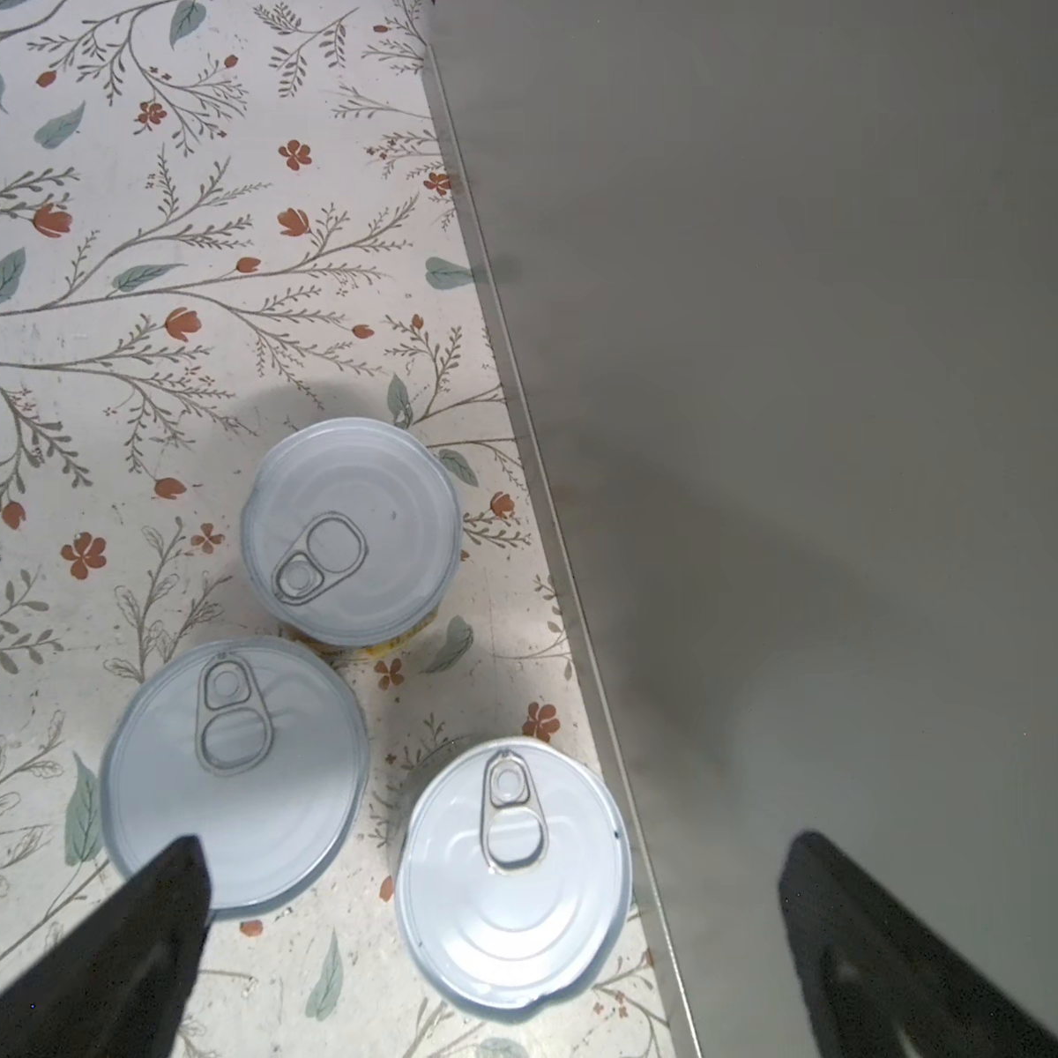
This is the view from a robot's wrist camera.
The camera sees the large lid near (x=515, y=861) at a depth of 185 mm.
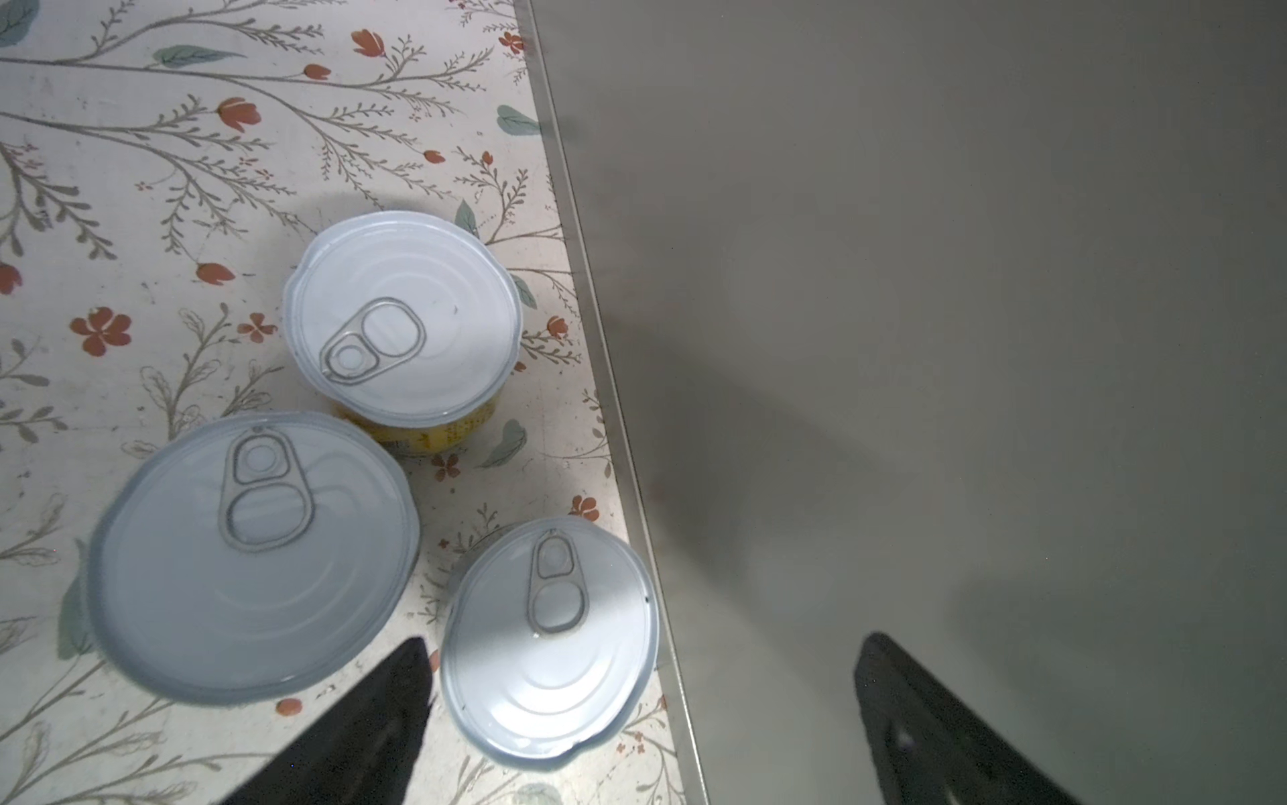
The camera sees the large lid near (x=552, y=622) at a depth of 155 mm.
